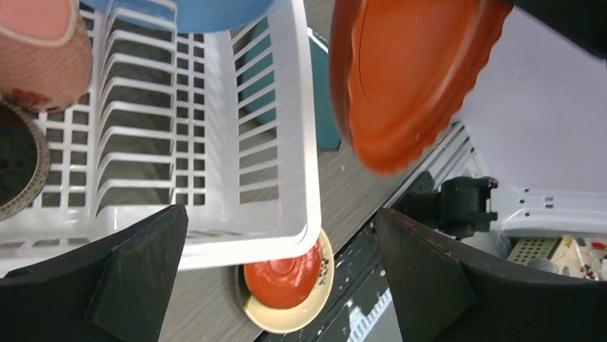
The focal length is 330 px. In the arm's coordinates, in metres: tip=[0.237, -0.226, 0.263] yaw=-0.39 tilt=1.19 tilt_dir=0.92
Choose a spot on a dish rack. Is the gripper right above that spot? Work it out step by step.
Dish rack: at (159, 143)
Going straight down, the gripper lands at: (156, 232)
Error right in the image ≈ -0.015 m
Error up in the image ≈ 0.084 m
Image right, in the arm's axes = (cos(yaw), sin(yaw)) = (cos(-0.39), sin(-0.39)) = (0.925, -0.380)
Image up, in the arm's axes = (-sin(yaw), cos(yaw)) = (0.380, 0.925)
Move = error right · image right + error up · image up = -0.015 · (0.925, -0.380) + 0.084 · (0.380, 0.925) = (0.018, 0.083) m
Target = tip + move = (0.237, -0.226) + (0.018, 0.083) = (0.255, -0.143) m
Length of the move = √(0.018² + 0.083²) = 0.085 m
Lined up (within 0.02 m)? 0.085 ≥ 0.02, so no
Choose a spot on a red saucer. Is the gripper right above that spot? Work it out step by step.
Red saucer: at (280, 279)
Going straight down, the gripper lands at: (156, 232)
Error right in the image ≈ 0.151 m
Error up in the image ≈ -0.054 m
Image right, in the arm's axes = (cos(yaw), sin(yaw)) = (cos(-0.39), sin(-0.39)) = (0.925, -0.380)
Image up, in the arm's axes = (-sin(yaw), cos(yaw)) = (0.380, 0.925)
Move = error right · image right + error up · image up = 0.151 · (0.925, -0.380) + (-0.054) · (0.380, 0.925) = (0.119, -0.107) m
Target = tip + move = (0.237, -0.226) + (0.119, -0.107) = (0.356, -0.333) m
Length of the move = √(0.119² + (-0.107)²) = 0.160 m
Lined up (within 0.02 m)? 0.160 ≥ 0.02, so no
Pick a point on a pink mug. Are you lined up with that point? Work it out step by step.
Pink mug: at (25, 29)
Going straight down, the gripper lands at: (156, 232)
Error right in the image ≈ -0.121 m
Error up in the image ≈ 0.122 m
Image right, in the arm's axes = (cos(yaw), sin(yaw)) = (cos(-0.39), sin(-0.39)) = (0.925, -0.380)
Image up, in the arm's axes = (-sin(yaw), cos(yaw)) = (0.380, 0.925)
Move = error right · image right + error up · image up = -0.121 · (0.925, -0.380) + 0.122 · (0.380, 0.925) = (-0.066, 0.159) m
Target = tip + move = (0.237, -0.226) + (-0.066, 0.159) = (0.171, -0.067) m
Length of the move = √((-0.066)² + 0.159²) = 0.172 m
Lined up (within 0.02 m)? 0.172 ≥ 0.02, so no
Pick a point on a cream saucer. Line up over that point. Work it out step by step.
Cream saucer: at (280, 321)
Going straight down, the gripper lands at: (156, 232)
Error right in the image ≈ 0.155 m
Error up in the image ≈ -0.104 m
Image right, in the arm's axes = (cos(yaw), sin(yaw)) = (cos(-0.39), sin(-0.39)) = (0.925, -0.380)
Image up, in the arm's axes = (-sin(yaw), cos(yaw)) = (0.380, 0.925)
Move = error right · image right + error up · image up = 0.155 · (0.925, -0.380) + (-0.104) · (0.380, 0.925) = (0.104, -0.155) m
Target = tip + move = (0.237, -0.226) + (0.104, -0.155) = (0.341, -0.381) m
Length of the move = √(0.104² + (-0.155)²) = 0.187 m
Already lined up (within 0.02 m)? 0.187 ≥ 0.02, so no
